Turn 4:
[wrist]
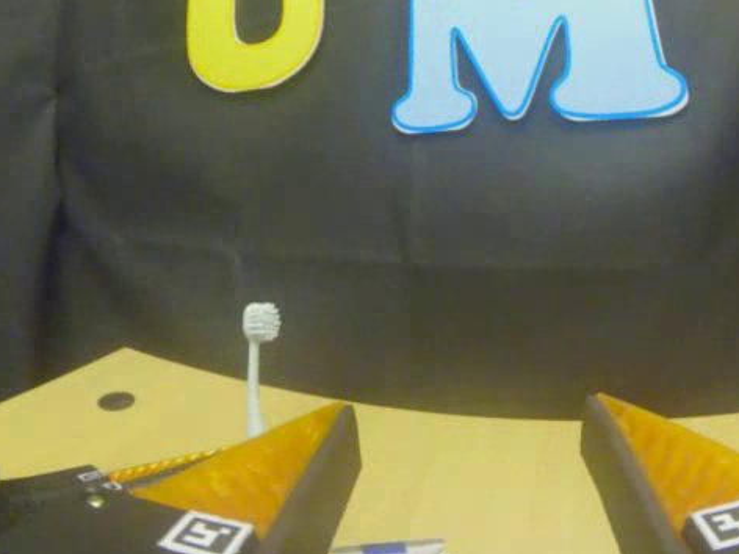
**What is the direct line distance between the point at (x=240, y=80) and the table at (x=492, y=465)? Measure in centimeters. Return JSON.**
{"result_cm": 69.7}

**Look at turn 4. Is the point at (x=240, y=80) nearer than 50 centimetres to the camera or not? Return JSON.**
{"result": false}

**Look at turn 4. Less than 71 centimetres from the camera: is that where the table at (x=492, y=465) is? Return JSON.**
{"result": true}

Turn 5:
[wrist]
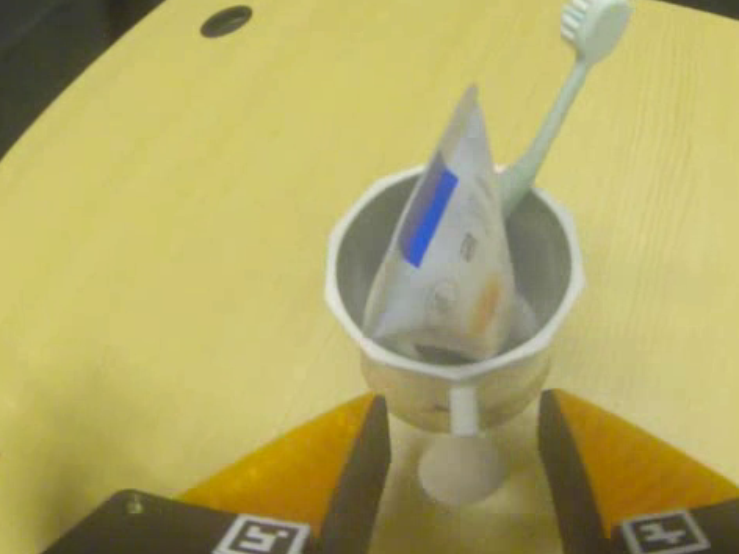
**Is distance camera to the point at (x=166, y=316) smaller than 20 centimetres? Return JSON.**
{"result": false}

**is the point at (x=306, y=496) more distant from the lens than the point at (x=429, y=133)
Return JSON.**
{"result": false}

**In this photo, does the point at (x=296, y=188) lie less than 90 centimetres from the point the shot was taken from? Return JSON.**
{"result": true}

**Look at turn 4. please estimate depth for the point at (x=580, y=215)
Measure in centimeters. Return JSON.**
{"result_cm": 50.7}

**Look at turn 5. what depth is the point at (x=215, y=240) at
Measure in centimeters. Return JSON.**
{"result_cm": 35.4}

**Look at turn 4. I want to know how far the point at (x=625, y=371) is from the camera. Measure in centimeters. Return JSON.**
{"result_cm": 52.0}

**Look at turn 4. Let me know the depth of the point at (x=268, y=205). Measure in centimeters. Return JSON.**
{"result_cm": 72.6}

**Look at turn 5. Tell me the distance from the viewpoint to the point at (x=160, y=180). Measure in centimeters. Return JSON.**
{"result_cm": 39.2}

